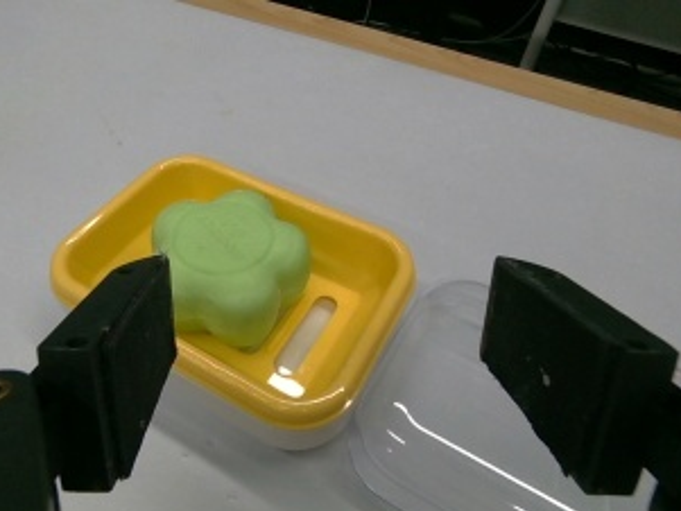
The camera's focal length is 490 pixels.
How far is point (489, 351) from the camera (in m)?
0.097
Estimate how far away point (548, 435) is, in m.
0.079
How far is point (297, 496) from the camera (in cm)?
17.0
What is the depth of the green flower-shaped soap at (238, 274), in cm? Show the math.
Physical size ~ 6.0 cm
Endpoints: (219, 199), (257, 345)
Apparent size = sqrt((257 - 219)**2 + (345 - 199)**2) = 151 px
Distance from the camera = focal length * physical size / apparent size = 490 * 6.0 / 151 = 19.5 cm
